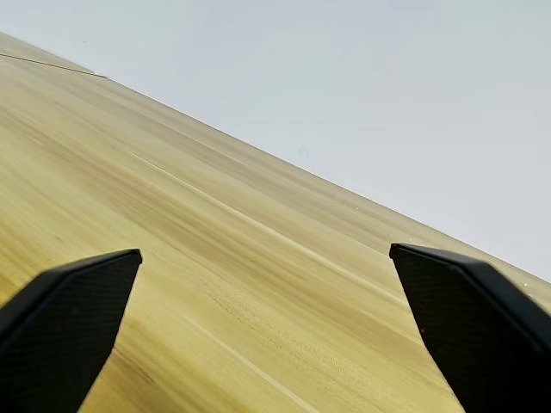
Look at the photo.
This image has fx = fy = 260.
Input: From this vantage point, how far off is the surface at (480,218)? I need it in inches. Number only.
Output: 20.5
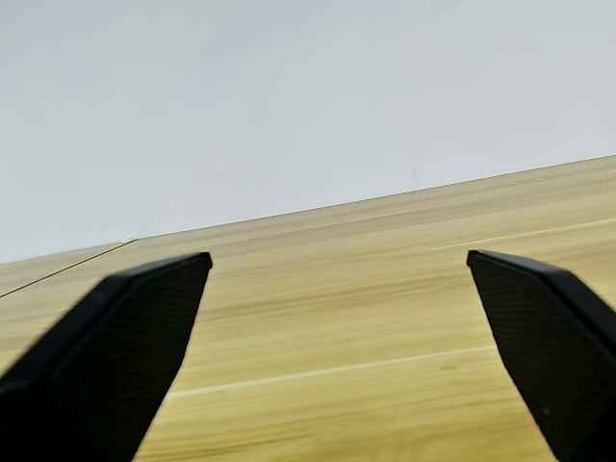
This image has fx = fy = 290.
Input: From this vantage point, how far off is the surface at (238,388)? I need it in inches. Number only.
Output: 7.7
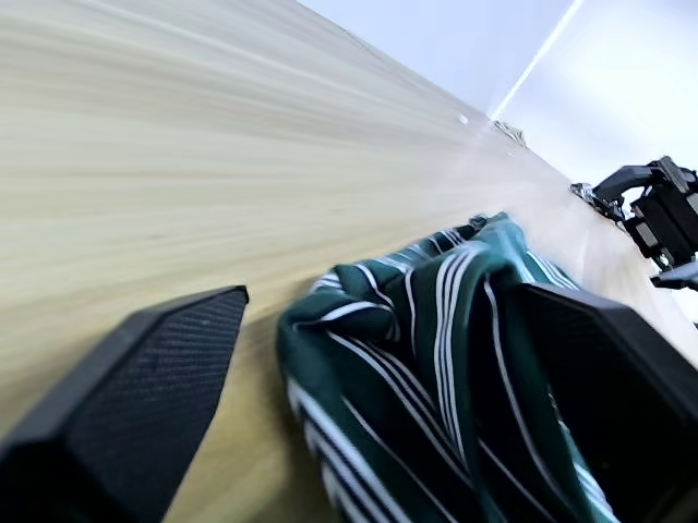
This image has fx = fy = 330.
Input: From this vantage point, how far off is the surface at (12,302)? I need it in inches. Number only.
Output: 3.0
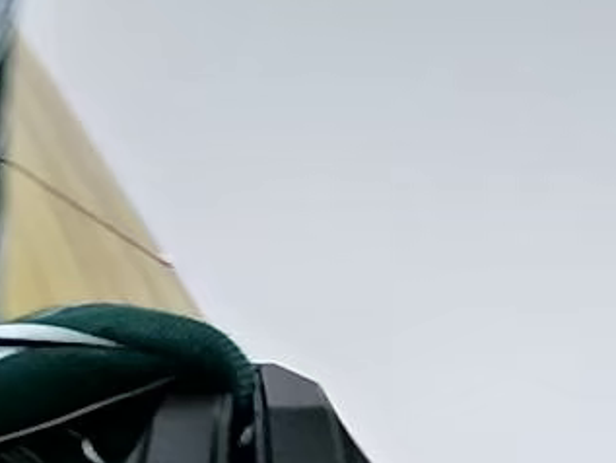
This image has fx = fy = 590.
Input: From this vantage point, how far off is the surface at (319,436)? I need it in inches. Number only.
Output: 2.8
